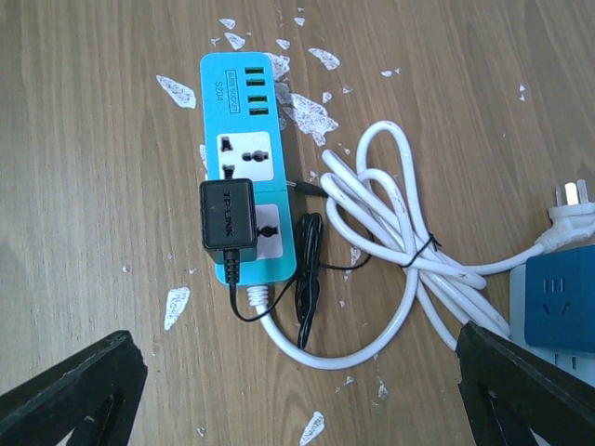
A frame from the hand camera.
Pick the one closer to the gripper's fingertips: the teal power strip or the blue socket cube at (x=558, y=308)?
The teal power strip
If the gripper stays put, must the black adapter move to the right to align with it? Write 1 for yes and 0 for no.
1
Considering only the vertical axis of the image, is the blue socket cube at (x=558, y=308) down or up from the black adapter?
Down
